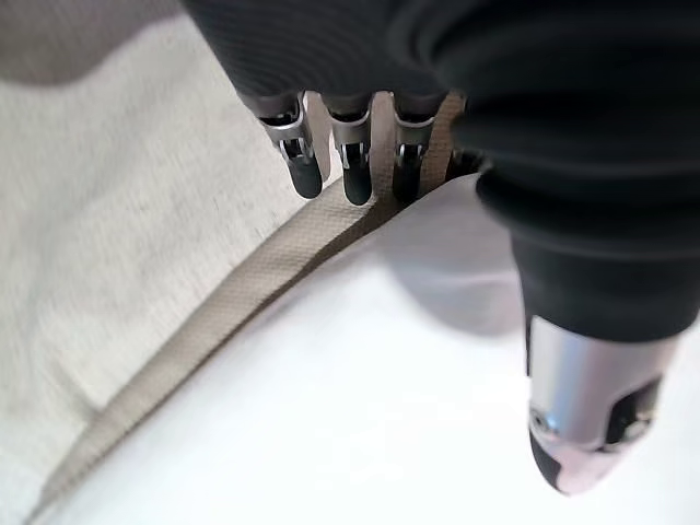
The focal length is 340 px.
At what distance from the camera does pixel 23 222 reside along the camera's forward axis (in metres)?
0.22

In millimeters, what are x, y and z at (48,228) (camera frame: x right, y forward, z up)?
(-193, 214, 34)

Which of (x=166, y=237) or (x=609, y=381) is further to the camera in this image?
(x=166, y=237)

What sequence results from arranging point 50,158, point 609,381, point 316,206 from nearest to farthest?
point 609,381 < point 316,206 < point 50,158

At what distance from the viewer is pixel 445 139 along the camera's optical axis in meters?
0.18

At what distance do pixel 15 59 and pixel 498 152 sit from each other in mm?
357

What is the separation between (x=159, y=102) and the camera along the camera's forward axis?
219 mm

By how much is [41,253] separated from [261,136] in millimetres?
154

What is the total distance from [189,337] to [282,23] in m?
0.17

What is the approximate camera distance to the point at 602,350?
0.07 metres

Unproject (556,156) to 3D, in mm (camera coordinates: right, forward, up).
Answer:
(29, 50, 18)

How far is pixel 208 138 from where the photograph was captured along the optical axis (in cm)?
20.8

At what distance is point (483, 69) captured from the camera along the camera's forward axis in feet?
0.17

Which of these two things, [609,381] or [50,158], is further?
[50,158]

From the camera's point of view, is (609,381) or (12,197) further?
(12,197)

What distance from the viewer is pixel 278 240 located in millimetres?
191

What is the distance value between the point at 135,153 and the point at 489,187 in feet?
0.75

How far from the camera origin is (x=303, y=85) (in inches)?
3.11

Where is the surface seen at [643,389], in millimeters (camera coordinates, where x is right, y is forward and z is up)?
(59, 70, -22)

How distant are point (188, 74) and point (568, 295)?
0.25 m

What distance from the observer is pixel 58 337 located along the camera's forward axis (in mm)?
200

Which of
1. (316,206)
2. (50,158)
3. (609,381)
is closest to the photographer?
(609,381)
